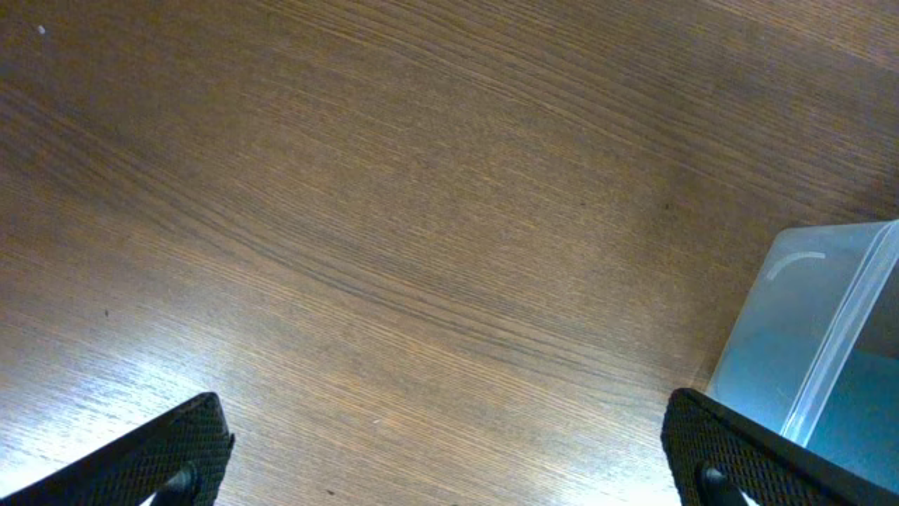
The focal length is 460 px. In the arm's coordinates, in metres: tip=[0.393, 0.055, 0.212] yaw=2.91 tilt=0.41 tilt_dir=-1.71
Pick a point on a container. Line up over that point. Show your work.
Container: pixel (806, 373)
Spot straight below the gripper: (461, 288)
Offset right in the image ≈ 0.161 m
Offset up in the image ≈ -0.025 m
Image right, in the arm's axes = (cos(yaw), sin(yaw)) = (cos(2.91), sin(2.91)) = (-0.973, 0.230)
Image up, in the arm's axes = (-sin(yaw), cos(yaw)) = (-0.230, -0.973)
Move = offset right · image right + offset up · image up = 0.161 · (-0.973, 0.230) + (-0.025) · (-0.230, -0.973) = (-0.151, 0.061) m
New position = tip + move = (0.393, 0.055) + (-0.151, 0.061) = (0.242, 0.116) m
Length of the move = √((-0.151)² + 0.061²) = 0.163 m
Lined up before the move (within 0.02 m)? 0.163 ≥ 0.02, so no
